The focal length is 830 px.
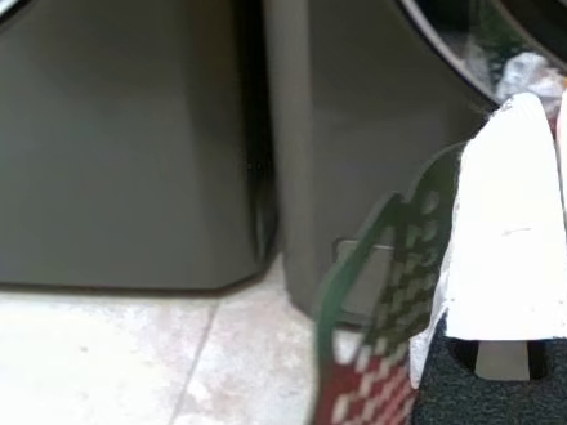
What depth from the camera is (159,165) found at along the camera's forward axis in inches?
31.96

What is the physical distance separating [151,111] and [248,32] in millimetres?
110

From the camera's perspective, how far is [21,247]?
915 mm

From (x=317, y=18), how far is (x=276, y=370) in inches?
15.48

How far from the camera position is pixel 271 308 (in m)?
0.939

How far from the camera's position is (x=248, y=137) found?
2.671ft

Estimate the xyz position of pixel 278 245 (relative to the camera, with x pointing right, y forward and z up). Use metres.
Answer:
(-0.001, 0.981, -0.036)

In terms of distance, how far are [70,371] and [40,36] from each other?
345 mm

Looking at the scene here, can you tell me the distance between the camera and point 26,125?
31.43 inches

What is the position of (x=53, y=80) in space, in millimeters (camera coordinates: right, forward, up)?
(-188, 758, 114)

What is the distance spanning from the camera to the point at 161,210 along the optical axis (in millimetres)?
855

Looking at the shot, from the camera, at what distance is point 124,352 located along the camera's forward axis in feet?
2.991

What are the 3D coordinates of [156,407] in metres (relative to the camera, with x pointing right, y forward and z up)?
(-0.115, 0.861, -0.185)

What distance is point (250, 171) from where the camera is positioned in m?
0.844

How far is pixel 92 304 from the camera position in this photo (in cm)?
95.8
